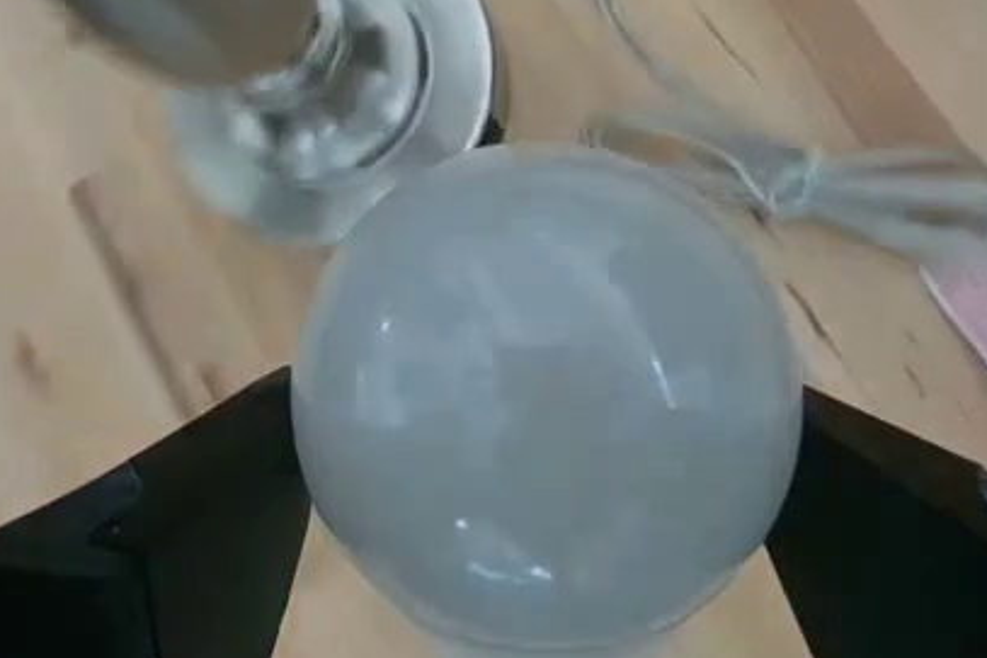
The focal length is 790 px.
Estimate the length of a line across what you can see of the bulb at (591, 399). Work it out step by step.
Real size ≈ 5.4 cm
Endpoints: (294, 399), (799, 399)
Apparent size = 799 - 294 = 505 px
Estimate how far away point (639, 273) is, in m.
0.08
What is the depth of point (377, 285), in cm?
8.3
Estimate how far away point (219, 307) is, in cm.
32.6
